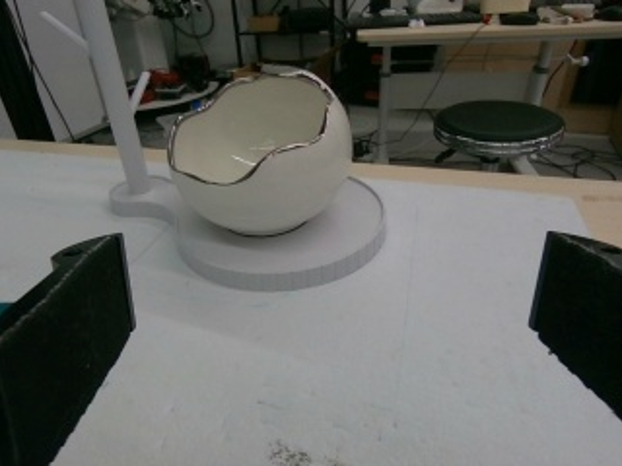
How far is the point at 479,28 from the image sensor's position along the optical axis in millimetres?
1271

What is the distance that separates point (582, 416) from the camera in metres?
0.20

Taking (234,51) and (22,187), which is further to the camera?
(234,51)

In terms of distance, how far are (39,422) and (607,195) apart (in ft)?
1.60

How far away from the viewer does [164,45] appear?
9.905 feet

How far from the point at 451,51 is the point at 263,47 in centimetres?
166.5

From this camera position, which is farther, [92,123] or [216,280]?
[92,123]

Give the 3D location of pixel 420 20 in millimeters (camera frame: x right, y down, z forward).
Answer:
(351, -685, 1376)

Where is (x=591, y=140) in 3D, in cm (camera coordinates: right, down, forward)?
(140.3, -46.3, 219.3)

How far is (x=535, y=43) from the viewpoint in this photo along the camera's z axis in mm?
1791

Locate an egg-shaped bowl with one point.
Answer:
(259, 148)

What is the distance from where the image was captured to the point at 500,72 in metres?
1.70

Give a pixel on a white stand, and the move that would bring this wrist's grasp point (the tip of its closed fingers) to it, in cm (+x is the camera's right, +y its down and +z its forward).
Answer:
[331,245], offset (1.2, 0.3, 18.6)

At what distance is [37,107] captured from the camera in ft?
3.75

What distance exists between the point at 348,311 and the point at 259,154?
156mm

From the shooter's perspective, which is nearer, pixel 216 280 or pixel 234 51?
pixel 216 280

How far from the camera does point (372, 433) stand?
19.4 cm

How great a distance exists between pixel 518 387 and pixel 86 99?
236.7cm

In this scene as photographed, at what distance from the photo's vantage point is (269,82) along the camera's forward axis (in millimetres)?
321
